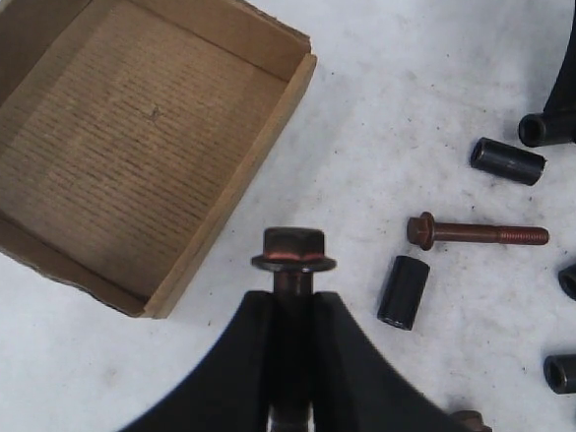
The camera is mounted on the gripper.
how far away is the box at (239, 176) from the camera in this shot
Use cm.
Roughly 22.8 centimetres.
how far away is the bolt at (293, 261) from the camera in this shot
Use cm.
Roughly 10.7 centimetres.
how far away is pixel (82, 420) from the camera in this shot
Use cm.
Roughly 23.7 centimetres.
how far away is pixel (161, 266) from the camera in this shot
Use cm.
Roughly 25.3 centimetres.
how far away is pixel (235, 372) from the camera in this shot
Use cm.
Roughly 8.1 centimetres.
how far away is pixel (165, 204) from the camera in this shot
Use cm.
Roughly 26.1 centimetres.
